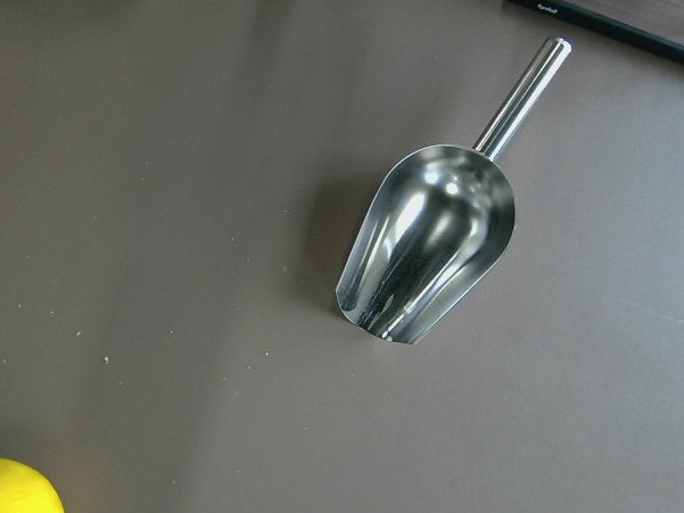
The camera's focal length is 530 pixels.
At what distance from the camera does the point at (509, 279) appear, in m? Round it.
0.40 metres
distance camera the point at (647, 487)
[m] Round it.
0.40 metres
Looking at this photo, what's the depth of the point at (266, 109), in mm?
388 millimetres
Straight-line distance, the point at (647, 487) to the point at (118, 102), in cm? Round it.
49 centimetres
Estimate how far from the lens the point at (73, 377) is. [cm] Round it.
37 centimetres
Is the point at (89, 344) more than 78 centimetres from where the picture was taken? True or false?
false
